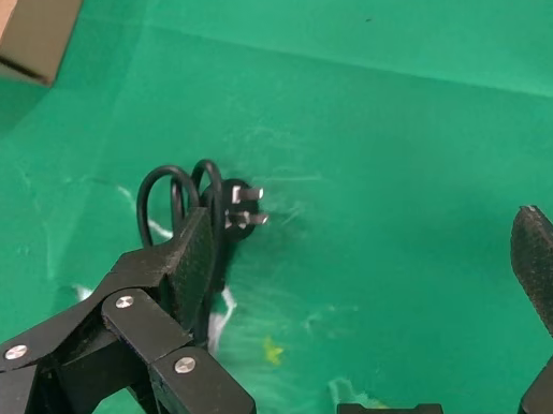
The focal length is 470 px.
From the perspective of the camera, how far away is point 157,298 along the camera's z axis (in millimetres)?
119

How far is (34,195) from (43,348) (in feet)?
0.877

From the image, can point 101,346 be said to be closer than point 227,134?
Yes

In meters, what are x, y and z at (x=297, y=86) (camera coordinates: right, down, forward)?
(0.014, -0.076, 0.293)

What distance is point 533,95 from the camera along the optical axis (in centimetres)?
25.3

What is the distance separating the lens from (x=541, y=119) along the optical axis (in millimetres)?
250

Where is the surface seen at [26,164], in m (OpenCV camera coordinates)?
(-0.170, -0.030, 0.343)

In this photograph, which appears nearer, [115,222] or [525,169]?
[525,169]

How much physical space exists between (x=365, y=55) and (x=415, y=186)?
87mm

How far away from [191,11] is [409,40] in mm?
147

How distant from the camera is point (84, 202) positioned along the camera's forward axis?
326 millimetres

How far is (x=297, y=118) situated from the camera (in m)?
0.290

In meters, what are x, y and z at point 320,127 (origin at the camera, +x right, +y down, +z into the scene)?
(0.028, -0.049, 0.286)

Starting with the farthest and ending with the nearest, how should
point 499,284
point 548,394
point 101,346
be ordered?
point 499,284 → point 101,346 → point 548,394

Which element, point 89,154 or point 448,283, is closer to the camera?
point 448,283

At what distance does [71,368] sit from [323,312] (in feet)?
0.610

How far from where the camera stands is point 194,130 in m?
0.309

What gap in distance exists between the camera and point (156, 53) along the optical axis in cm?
32.4

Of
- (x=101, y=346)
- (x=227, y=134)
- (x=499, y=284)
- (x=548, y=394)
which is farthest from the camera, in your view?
(x=227, y=134)

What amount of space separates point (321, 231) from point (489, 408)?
13.4 cm

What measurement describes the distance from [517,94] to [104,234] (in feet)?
0.889

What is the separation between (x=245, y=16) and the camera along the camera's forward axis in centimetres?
30.8

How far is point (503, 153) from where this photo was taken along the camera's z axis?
25.4 centimetres
